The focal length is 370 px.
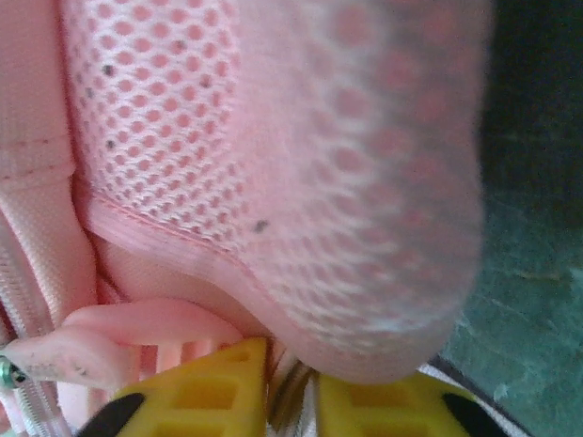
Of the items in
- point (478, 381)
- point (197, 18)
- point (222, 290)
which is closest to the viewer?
point (197, 18)

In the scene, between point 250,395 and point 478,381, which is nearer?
point 250,395

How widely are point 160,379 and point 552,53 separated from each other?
9.7cm

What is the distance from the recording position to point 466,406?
61mm

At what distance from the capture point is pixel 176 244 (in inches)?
2.83

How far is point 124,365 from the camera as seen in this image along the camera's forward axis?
0.244 feet

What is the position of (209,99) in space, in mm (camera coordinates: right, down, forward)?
(-14, -20, 61)

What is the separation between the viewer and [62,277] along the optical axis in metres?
0.078

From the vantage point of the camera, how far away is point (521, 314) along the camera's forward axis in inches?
3.53

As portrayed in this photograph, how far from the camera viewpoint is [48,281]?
7.6 centimetres

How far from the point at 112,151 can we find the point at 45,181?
0.60 inches

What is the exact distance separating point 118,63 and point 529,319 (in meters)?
0.105

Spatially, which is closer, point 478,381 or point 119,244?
point 119,244

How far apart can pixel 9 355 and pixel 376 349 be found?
7.8 cm

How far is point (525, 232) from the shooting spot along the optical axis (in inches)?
3.27

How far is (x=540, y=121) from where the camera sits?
7.4 cm

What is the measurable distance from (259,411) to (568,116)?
0.080 meters

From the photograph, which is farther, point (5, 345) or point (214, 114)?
point (5, 345)

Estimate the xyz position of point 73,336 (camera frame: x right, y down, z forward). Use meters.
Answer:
(-0.043, 0.024, 0.073)

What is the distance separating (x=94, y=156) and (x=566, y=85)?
91 mm

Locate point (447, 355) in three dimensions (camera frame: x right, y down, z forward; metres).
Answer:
(0.048, 0.043, 0.113)

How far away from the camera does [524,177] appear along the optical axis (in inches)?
3.13

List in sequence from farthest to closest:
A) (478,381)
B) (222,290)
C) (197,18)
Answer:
1. (478,381)
2. (222,290)
3. (197,18)
